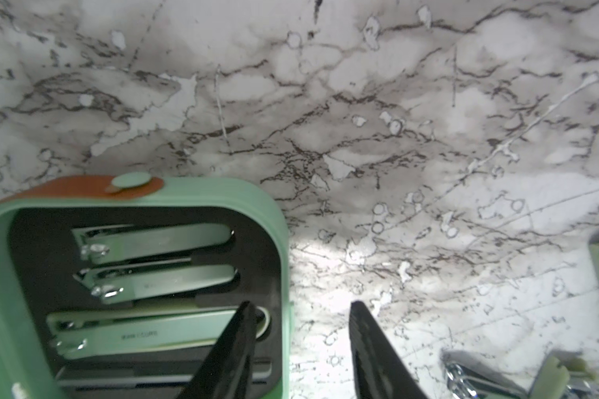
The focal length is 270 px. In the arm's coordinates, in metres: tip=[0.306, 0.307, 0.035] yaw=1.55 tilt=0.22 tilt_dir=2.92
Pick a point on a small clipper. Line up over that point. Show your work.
Small clipper: at (117, 243)
Spot straight below the gripper: (303, 276)
Error right in the picture ≈ -0.066 m
Error up in the picture ≈ 0.026 m
Picture right, in the arm's axes = (cos(yaw), sin(yaw)) = (cos(1.55), sin(1.55)) = (0.021, 1.000)
Picture up, in the arm's axes = (-sin(yaw), cos(yaw)) = (-1.000, 0.021)
Move = error right * picture right + error up * picture up = -0.066 * (0.021, 1.000) + 0.026 * (-1.000, 0.021) = (-0.027, -0.065) m
New position = tip + move = (0.306, 0.307) + (-0.027, -0.065) = (0.279, 0.242) m
Distance to move = sqrt((-0.027)^2 + (-0.065)^2) = 0.070 m
Lined up before moving (within 0.02 m)? 0.070 >= 0.02, so no
